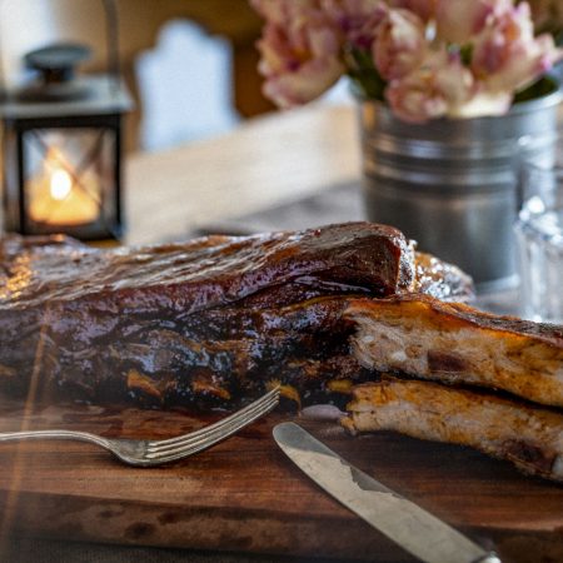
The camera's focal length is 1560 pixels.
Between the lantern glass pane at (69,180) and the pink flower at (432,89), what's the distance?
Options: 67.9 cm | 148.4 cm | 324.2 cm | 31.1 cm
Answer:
31.1 cm
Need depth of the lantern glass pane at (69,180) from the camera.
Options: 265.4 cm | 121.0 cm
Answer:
121.0 cm
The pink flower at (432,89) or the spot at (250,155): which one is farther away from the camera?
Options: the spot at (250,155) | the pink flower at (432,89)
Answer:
the spot at (250,155)
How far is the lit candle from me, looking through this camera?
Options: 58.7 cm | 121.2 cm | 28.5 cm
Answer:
121.2 cm
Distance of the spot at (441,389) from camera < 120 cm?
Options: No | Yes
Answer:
Yes
